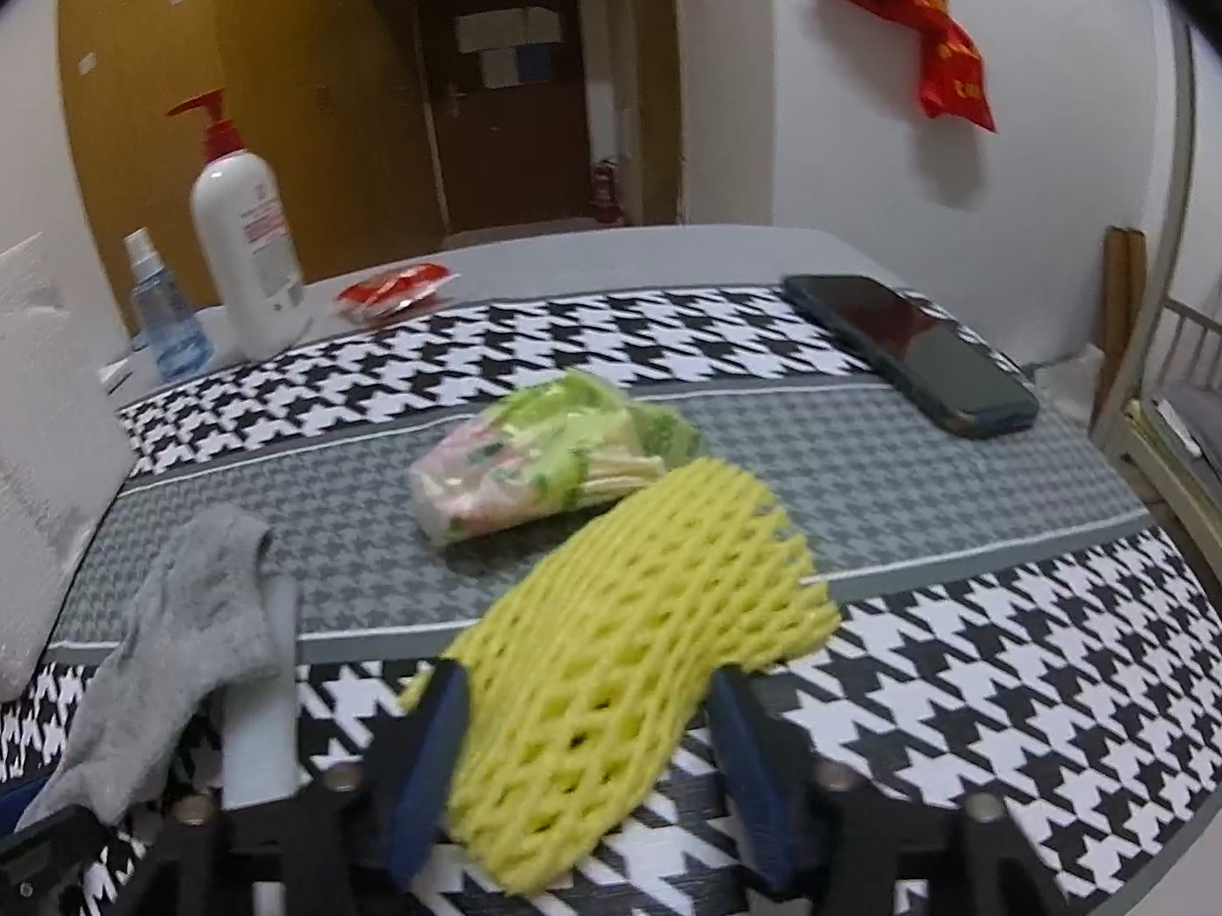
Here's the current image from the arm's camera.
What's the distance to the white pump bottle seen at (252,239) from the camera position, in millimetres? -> Roughly 248 millimetres.
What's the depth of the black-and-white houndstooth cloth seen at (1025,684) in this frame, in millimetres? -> Roughly 114 millimetres.
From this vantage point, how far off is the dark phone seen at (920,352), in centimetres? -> Roughly 22.3 centimetres.
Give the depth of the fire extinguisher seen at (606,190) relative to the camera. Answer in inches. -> Roughly 118.1 inches.
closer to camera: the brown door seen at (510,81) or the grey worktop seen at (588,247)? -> The grey worktop.
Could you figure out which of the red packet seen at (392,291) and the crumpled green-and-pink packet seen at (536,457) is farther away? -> The red packet.
